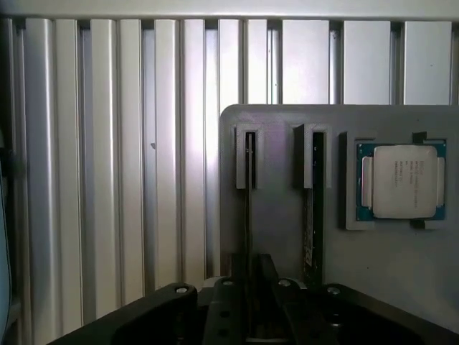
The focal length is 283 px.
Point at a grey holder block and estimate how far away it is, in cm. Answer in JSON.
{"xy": [279, 238], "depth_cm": 17.4}
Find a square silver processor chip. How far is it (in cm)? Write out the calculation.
Location: (401, 181)
Edge pixels: (404, 145), (404, 218)
Size in pixels = 218 - 145 = 73 px
Physical size ~ 4.2 cm
Distance from the camera = focal length * physical size / size in pixels = 283 * 4.2 / 73 = 16.3 cm
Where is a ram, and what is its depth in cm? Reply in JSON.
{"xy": [249, 188], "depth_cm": 15.3}
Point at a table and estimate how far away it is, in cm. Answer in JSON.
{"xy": [107, 143], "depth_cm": 17.9}
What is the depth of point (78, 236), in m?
0.180
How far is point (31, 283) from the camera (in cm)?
18.0
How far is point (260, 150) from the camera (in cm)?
15.0
